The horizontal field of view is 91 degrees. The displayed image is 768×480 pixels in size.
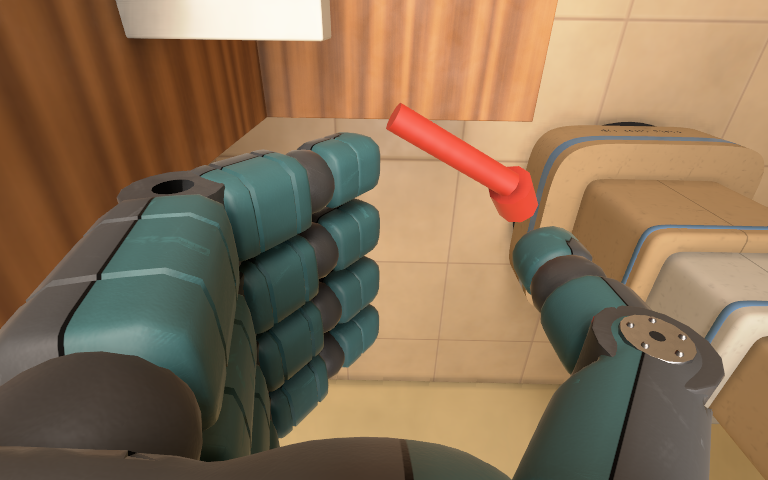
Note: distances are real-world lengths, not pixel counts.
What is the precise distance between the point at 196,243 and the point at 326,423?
1.52 meters

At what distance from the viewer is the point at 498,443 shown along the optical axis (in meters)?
1.36

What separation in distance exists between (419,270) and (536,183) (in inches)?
18.91

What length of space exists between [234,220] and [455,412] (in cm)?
155.1

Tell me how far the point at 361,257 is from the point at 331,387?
5.023 feet

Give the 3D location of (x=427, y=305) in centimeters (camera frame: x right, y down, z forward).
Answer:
(15.9, 24.0, 137.5)

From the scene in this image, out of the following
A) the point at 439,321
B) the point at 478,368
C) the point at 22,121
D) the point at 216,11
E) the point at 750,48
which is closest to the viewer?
the point at 22,121

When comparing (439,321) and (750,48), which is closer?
(750,48)

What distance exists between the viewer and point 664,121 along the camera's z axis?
1032 millimetres

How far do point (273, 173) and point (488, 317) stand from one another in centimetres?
139.4

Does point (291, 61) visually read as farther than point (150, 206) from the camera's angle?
Yes

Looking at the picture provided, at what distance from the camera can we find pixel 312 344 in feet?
0.48

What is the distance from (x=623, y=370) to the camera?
9.5 cm

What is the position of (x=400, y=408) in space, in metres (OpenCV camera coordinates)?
(0.065, 0.660, 1.472)

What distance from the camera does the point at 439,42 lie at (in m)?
0.53

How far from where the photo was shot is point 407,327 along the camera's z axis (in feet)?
4.70

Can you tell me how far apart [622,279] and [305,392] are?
80.4 centimetres

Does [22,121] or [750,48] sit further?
[750,48]

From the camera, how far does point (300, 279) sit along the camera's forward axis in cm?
12.7

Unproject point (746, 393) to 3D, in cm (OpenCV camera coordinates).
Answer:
(55.8, 23.6, 57.8)

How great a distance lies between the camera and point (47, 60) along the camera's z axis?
0.21 metres

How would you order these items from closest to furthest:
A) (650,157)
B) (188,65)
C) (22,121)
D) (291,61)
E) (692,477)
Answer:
(692,477), (22,121), (188,65), (291,61), (650,157)

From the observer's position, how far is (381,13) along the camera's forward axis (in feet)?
1.67
